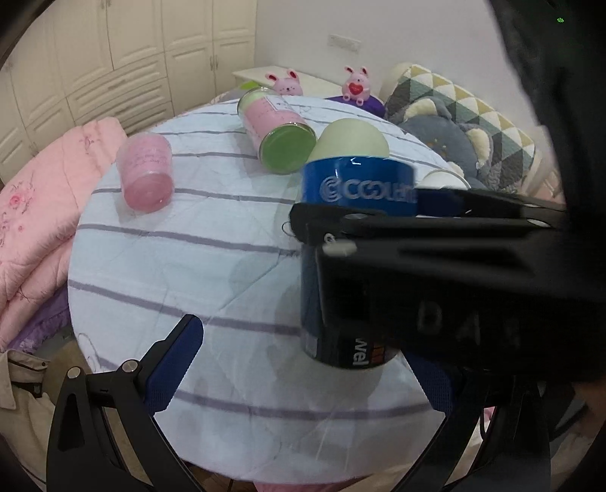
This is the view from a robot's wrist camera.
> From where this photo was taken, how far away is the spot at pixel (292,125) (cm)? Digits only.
20.6
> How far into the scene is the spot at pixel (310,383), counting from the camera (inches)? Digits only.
5.3
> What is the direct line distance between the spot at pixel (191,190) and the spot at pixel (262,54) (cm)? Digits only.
195.4
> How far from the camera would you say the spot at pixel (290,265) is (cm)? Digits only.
18.7
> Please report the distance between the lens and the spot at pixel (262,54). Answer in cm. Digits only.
141.3
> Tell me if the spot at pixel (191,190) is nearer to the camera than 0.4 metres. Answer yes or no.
Yes.
